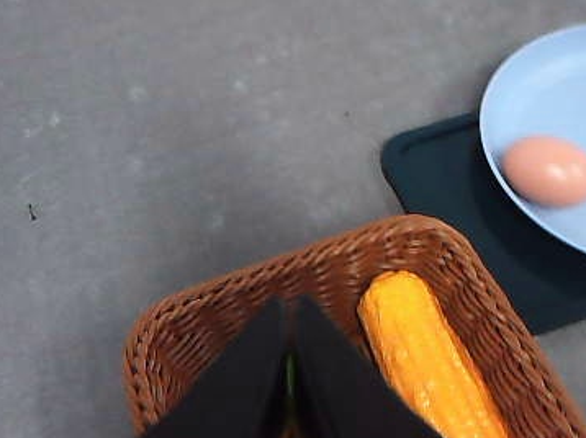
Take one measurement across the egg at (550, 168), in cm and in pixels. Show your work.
Real size ≈ 4.6 cm
Endpoints: (550, 136), (550, 206)
Size in the image = 206 − 136 = 70 px
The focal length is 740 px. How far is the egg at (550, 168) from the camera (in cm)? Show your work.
Depth = focal length × real size ÷ size in the image = 740 × 4.6 ÷ 70 = 48.6 cm
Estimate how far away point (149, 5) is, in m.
0.671
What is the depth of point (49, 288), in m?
0.493
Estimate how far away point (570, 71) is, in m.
0.569
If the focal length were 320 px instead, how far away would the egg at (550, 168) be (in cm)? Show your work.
Depth = focal length × real size ÷ size in the image = 320 × 4.6 ÷ 70 = 21.0 cm
